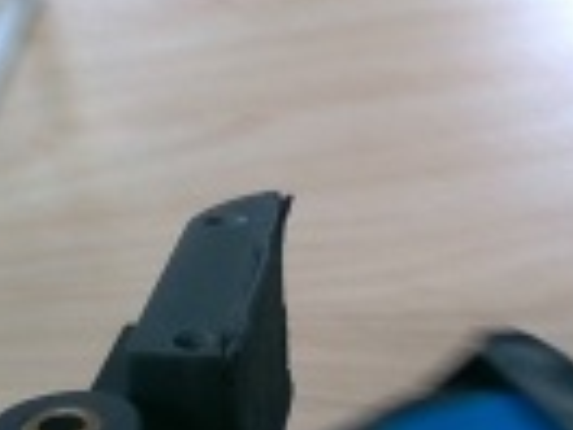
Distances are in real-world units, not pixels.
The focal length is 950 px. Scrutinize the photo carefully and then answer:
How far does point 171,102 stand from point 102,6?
6.8 centimetres

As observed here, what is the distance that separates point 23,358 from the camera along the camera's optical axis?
0.227 meters

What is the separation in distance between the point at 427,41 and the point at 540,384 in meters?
0.143

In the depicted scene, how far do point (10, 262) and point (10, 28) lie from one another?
0.114 m

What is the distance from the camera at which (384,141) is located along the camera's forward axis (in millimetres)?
244

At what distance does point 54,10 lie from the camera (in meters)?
0.335

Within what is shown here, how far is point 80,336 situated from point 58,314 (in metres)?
0.010

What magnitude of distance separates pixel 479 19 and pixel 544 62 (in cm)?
2.9

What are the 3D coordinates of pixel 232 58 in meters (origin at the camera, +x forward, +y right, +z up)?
(0.287, -0.016, 0.047)

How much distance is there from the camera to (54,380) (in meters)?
0.220

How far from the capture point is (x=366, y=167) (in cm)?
23.9

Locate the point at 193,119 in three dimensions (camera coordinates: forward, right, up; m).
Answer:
(0.271, -0.026, 0.027)

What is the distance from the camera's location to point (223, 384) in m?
0.073

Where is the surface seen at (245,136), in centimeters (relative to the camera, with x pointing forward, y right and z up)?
(26.0, -1.1, 2.1)

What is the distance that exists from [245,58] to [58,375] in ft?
0.372

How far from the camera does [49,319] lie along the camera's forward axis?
0.233 metres

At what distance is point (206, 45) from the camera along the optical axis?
296mm

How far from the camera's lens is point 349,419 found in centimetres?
19.1
